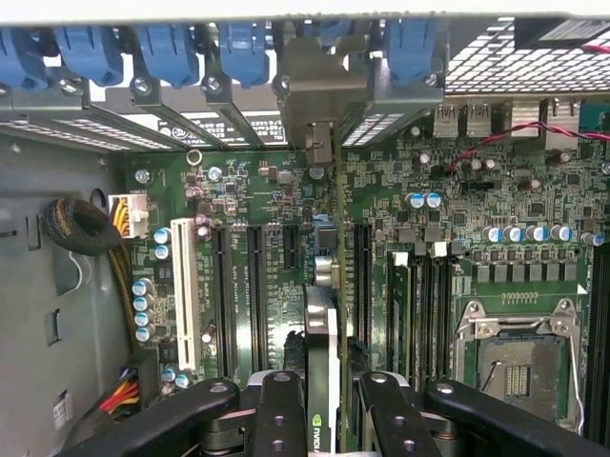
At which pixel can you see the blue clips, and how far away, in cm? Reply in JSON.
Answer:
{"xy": [244, 43], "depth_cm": 9.0}

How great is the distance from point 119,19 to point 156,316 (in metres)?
0.19

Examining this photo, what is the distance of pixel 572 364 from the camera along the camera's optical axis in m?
0.23

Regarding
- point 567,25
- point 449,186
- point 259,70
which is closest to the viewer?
point 567,25

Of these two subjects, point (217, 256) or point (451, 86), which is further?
point (217, 256)

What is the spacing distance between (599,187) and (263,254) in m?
0.20

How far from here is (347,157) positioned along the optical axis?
0.21 meters

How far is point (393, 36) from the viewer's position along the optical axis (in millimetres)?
92

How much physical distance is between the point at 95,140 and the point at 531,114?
20.8cm

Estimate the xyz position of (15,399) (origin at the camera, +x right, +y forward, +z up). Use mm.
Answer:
(-110, 141, -63)

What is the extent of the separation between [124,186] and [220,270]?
0.07 metres

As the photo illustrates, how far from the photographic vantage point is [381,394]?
0.09m

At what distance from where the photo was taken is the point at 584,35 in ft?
0.27

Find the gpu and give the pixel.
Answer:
[323, 314]

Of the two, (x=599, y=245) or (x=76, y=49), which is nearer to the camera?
(x=76, y=49)

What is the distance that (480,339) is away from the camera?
22.5 cm

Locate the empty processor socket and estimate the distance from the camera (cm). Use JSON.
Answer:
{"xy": [519, 352], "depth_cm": 22.6}

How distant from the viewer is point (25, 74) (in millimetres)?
94

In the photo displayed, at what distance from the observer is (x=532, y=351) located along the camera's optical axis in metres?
0.23

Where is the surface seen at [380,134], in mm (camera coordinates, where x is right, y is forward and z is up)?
(34, 167, 44)
